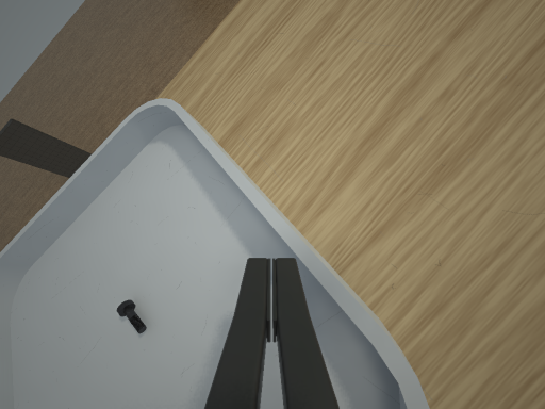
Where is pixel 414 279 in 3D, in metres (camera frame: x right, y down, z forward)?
(0.076, 0.040, 0.112)

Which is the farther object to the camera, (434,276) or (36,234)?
(36,234)

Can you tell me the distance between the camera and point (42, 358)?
0.621ft

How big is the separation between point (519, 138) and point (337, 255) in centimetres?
11.6

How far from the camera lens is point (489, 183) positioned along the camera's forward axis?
112mm

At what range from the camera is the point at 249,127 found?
18.4 centimetres

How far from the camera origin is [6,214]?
6.058ft

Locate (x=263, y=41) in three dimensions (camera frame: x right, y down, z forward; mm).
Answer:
(-9, -165, 210)

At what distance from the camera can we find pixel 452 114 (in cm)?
12.9

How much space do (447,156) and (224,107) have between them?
183 mm

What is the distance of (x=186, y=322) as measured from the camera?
14.9cm

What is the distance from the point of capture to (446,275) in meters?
0.108

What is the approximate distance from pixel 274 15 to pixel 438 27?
0.151 m

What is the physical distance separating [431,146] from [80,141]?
7.921ft

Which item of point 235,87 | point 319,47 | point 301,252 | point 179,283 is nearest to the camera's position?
point 301,252

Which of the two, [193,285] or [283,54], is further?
[283,54]

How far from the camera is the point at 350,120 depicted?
0.152 m
